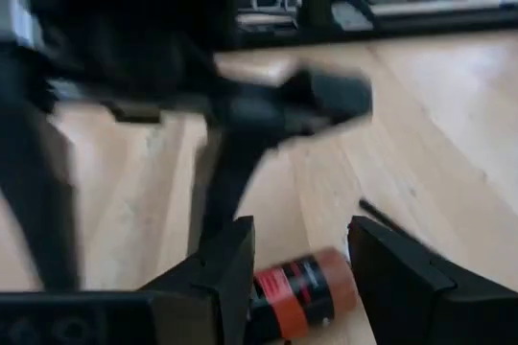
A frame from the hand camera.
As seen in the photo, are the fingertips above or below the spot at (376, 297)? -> above
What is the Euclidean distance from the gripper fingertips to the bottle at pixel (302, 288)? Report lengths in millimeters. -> 46
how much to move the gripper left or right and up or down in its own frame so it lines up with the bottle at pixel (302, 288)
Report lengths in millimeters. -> 5 to the right; 42 down
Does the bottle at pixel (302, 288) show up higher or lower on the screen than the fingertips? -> lower
